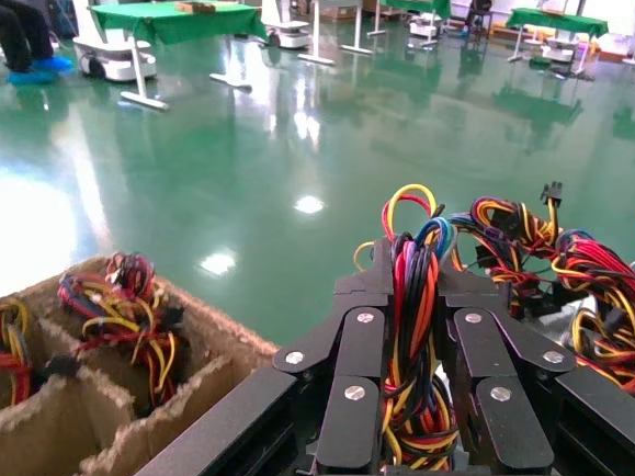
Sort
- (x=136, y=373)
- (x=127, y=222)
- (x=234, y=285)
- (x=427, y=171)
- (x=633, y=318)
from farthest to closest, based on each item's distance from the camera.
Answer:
1. (x=427, y=171)
2. (x=127, y=222)
3. (x=234, y=285)
4. (x=136, y=373)
5. (x=633, y=318)

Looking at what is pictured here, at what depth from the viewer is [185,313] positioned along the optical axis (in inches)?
18.55

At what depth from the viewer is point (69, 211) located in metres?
2.622

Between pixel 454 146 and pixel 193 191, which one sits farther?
pixel 454 146

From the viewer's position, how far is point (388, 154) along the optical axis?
326.2cm

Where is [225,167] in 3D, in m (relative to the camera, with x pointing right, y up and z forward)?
(-0.562, 0.440, 3.096)

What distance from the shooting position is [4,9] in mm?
4141

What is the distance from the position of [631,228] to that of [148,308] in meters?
2.771

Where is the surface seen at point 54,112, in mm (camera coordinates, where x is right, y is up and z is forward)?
(-1951, 939, 3869)

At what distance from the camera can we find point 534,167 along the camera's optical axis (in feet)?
10.263

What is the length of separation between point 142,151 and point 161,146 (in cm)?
13.5

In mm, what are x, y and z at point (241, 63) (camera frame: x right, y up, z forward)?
(-769, 1824, 5169)

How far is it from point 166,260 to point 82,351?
1.890 metres

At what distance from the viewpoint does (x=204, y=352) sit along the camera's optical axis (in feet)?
1.543

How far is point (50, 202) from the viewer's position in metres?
2.695

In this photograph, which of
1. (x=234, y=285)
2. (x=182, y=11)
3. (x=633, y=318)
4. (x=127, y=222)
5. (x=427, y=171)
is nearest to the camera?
(x=633, y=318)

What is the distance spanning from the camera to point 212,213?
2.614 meters

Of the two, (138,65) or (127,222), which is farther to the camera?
(138,65)

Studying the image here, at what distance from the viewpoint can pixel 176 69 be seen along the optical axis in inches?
193.52

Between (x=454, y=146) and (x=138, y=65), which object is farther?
(x=138, y=65)

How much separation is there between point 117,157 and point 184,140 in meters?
0.444

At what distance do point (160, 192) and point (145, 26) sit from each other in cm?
161.9

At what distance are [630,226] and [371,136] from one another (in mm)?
1839
